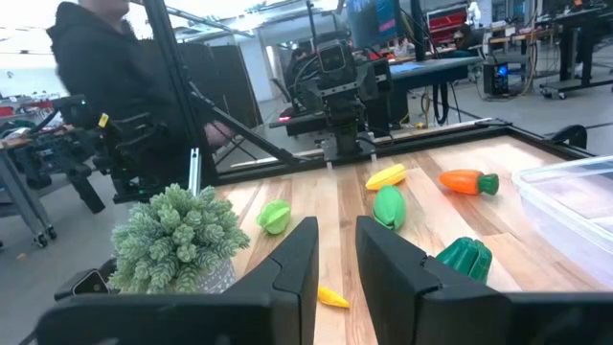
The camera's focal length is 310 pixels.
Camera's view: is leftward or rightward the way to push the orange carrot so it ends up touching the yellow toy banana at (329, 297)?
Leftward
Which side of the yellow toy banana, right or left, should a spoon go if it must sit between the yellow toy banana and the orange carrot in the picture?
Right
